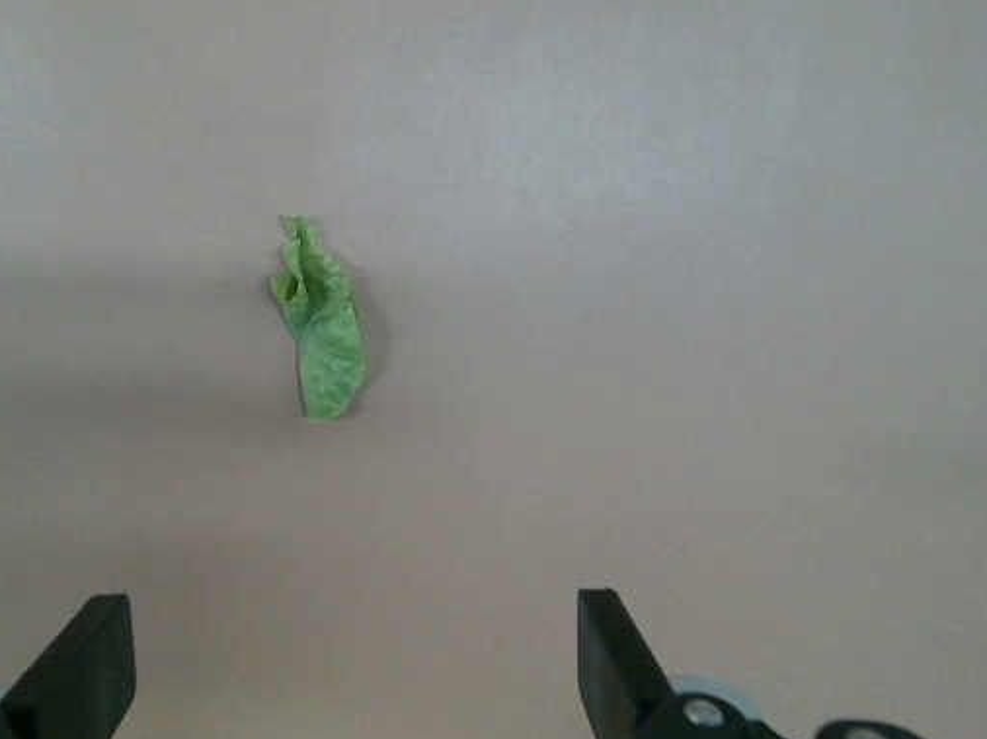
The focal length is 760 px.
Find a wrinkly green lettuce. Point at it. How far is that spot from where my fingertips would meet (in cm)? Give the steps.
Where the fingertips would meet: pixel (357, 601), depth ≈ 16.4 cm
Wrinkly green lettuce: pixel (313, 293), depth ≈ 54.9 cm
Ahead = object depth − fingertip depth = 54.9 − 16.4 = 38.5 cm
Right of the fingertips ≈ -5.7 cm
Down from the fingertips ≈ -8.4 cm
Straight-line distance = √(ahead² + right² + down²) = √(38.5² + (-5.7)² + (-8.4)²) = 39.8 cm
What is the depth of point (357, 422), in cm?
57.2
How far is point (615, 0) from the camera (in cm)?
51.6
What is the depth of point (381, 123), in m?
0.54
